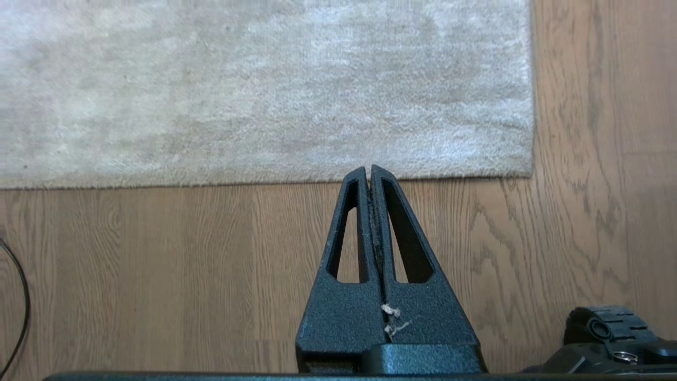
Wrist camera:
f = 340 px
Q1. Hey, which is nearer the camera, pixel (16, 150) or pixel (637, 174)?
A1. pixel (637, 174)

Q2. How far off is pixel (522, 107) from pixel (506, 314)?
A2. 35.1 centimeters

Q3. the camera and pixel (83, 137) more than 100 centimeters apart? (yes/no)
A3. no

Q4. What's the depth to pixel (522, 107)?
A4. 57.9 centimeters

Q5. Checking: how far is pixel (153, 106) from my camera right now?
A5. 64.7 centimeters

